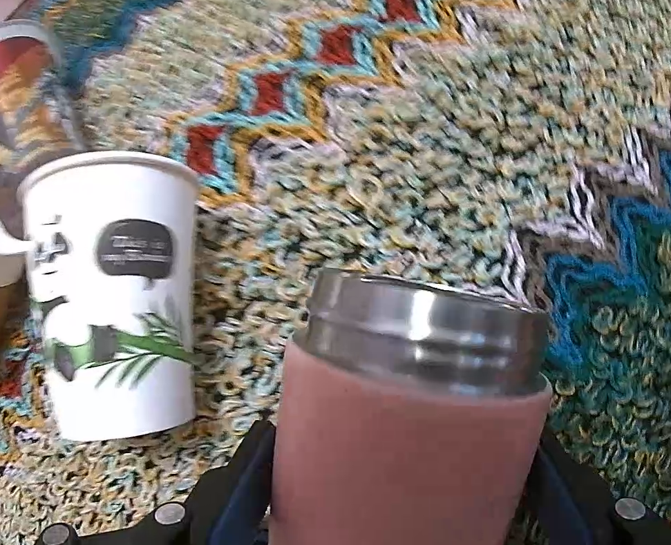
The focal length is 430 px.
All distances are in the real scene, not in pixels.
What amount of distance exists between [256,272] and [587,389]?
0.435 feet

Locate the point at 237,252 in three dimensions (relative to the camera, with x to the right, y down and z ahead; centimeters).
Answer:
(-3.9, -0.8, 16.6)

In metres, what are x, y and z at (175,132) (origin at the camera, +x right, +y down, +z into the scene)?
(-0.078, -0.068, 0.187)

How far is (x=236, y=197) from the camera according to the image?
173 millimetres

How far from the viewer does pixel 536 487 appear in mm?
84

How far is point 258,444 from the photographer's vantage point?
0.097 m

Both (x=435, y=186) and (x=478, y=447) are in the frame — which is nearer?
(x=478, y=447)

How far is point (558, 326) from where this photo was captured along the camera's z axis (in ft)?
0.452

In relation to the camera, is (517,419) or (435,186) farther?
(435,186)

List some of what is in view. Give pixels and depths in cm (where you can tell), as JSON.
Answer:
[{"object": "tall dark red printed cup", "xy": [14, 97]}, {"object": "white panda-print paper cup", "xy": [117, 296], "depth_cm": 11.3}, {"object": "dusty-pink sleeve", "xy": [401, 476], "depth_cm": 7.3}]

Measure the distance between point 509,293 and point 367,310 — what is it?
8.3 cm

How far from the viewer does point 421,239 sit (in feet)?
0.504

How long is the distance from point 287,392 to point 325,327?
0.057ft

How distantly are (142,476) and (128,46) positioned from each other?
9.40 inches

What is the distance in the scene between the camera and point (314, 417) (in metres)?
0.081

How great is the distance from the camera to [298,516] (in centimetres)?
8.3

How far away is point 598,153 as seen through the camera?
0.147 m
